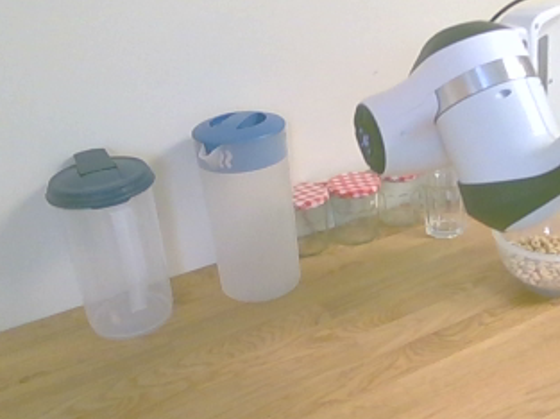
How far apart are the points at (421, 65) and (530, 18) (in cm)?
15.4
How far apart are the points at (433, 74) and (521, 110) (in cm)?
8.0
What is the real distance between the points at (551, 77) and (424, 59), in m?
0.192
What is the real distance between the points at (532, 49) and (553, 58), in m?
0.044
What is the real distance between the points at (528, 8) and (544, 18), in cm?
3.3
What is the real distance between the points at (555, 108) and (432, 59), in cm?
21.6
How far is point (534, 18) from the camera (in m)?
0.703
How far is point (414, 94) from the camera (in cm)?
61.7
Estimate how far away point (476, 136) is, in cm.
57.9
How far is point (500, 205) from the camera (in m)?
0.571
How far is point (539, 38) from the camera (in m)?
0.719
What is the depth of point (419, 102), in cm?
61.3
